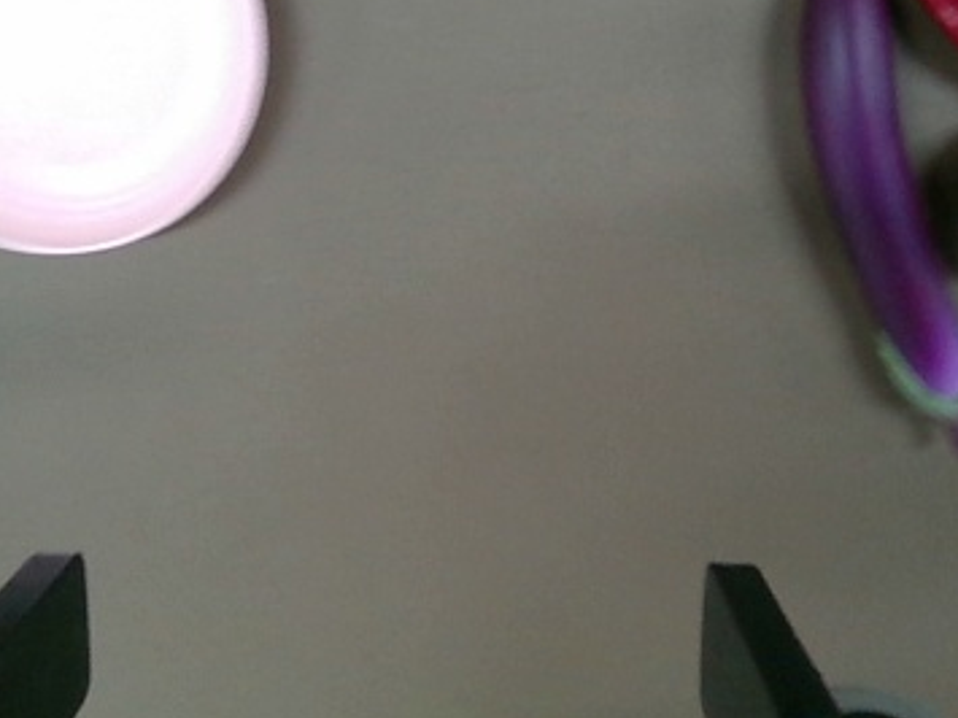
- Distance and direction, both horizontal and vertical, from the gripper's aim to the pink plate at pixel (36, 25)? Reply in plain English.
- Correction is 18 cm left and 13 cm up.
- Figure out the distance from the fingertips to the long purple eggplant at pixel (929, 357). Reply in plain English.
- Close to 40 cm.
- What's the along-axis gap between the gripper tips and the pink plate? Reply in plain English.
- 32 cm ahead.
